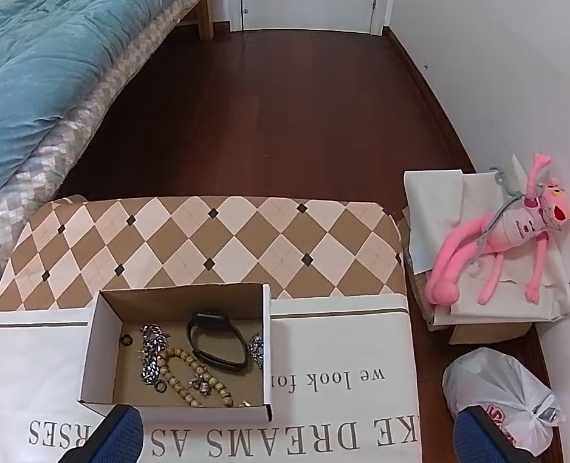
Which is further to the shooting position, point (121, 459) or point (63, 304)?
point (63, 304)

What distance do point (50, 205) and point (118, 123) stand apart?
1.086m

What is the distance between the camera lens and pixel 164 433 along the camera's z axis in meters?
0.323

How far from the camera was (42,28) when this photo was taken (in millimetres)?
956

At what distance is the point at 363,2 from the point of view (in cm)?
197.1

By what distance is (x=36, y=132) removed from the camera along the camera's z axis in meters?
0.579

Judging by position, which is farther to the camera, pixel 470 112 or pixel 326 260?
pixel 470 112

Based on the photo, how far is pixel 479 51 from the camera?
1040 millimetres

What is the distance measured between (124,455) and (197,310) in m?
0.303

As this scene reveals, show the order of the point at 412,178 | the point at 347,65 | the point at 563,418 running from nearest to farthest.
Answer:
1. the point at 563,418
2. the point at 412,178
3. the point at 347,65

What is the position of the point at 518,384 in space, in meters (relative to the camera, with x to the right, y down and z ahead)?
(0.484, 0.293, 0.614)

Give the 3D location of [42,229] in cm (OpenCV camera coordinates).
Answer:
(-37.9, -2.0, 50.1)

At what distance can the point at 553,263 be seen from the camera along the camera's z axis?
0.693 m

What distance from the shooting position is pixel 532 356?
0.753 metres

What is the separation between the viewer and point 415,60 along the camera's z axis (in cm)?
168.3

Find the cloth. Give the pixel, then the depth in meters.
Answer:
(191, 454), 0.311 meters

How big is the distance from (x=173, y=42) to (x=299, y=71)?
906 millimetres

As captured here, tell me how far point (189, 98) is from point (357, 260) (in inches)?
54.34
